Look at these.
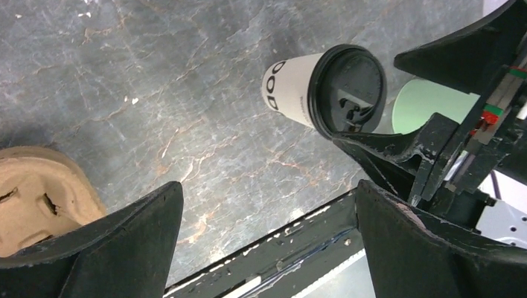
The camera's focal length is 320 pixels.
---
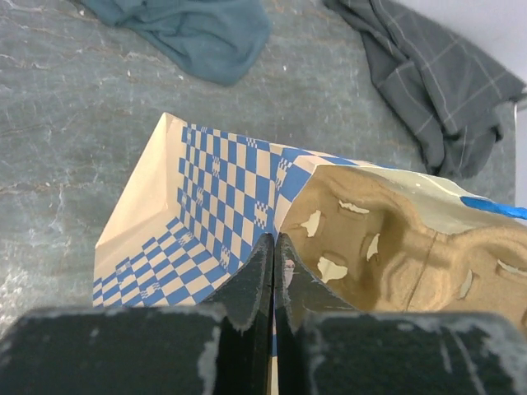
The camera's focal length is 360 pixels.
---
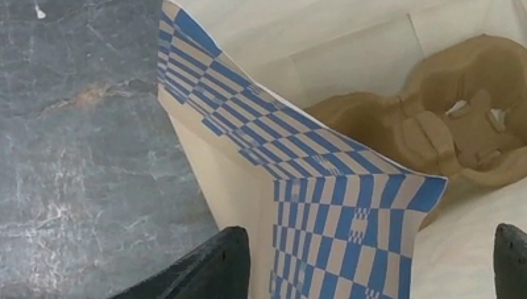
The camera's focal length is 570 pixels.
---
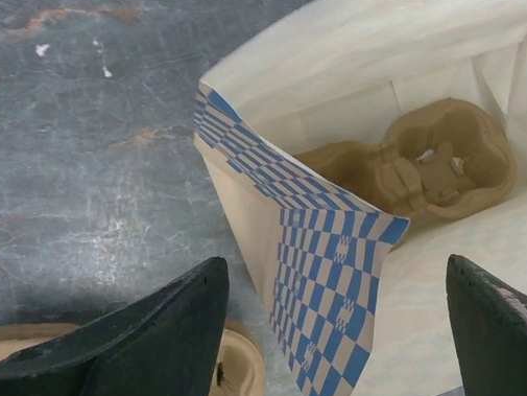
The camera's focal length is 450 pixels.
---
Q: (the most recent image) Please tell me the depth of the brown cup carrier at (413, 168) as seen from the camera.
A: about 36.9cm
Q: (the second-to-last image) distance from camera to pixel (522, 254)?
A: about 11.3cm
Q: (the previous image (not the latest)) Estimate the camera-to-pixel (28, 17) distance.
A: about 38.1cm
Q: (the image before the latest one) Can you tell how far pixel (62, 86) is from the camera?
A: about 38.4cm
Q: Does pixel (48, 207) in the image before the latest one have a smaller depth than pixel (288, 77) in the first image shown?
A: no
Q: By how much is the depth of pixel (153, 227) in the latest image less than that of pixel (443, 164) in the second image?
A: 18.7cm
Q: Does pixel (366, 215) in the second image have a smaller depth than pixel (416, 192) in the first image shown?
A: no
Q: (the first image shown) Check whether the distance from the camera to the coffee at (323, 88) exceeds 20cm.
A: yes
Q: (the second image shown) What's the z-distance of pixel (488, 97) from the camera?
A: about 55.0cm
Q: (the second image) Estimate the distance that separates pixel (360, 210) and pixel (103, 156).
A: about 30.1cm
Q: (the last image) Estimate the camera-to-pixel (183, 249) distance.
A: about 40.1cm
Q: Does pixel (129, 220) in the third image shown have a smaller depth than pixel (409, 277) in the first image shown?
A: no
